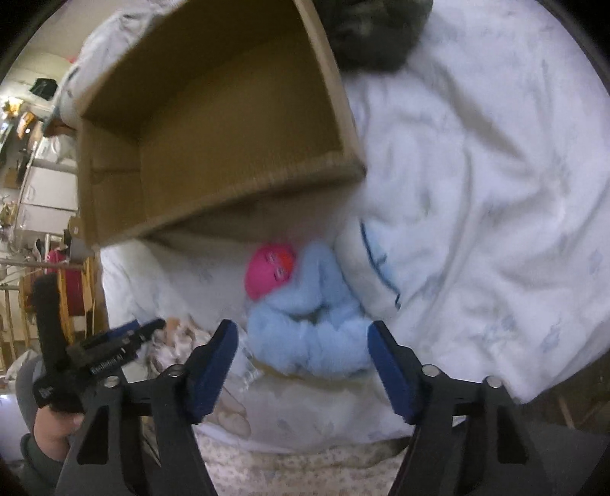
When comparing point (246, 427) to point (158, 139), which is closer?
point (246, 427)

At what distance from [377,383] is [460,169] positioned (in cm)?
17.0

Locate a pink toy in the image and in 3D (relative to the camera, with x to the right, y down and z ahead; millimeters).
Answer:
(268,268), at (-23, 3, 152)

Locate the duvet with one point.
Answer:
(476,171)

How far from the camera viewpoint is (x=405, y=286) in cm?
15.0

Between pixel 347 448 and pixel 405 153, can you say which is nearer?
pixel 405 153

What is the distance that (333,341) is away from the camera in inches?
4.86

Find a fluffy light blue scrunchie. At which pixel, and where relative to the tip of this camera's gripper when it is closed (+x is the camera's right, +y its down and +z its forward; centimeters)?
(312, 327), offset (0.4, 0.1, 0.6)

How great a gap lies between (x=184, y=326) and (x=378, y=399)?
0.620 ft

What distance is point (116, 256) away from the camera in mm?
291

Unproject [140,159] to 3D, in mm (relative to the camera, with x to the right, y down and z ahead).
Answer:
(-229, -147, 247)

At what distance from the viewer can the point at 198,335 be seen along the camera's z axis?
0.20m

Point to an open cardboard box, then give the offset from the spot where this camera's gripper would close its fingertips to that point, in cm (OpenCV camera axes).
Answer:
[213,125], offset (-9.3, -17.9, 6.9)

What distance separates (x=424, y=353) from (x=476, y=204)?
11.1 cm

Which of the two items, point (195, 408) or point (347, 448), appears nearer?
point (195, 408)

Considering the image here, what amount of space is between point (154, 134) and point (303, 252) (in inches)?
10.63

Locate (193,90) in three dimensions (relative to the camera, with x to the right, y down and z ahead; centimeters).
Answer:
(-12.9, -20.3, 19.6)

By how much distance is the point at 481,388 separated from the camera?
59 millimetres

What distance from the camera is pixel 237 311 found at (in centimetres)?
20.2

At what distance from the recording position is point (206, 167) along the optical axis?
8.28 inches

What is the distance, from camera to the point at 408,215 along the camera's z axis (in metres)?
0.15
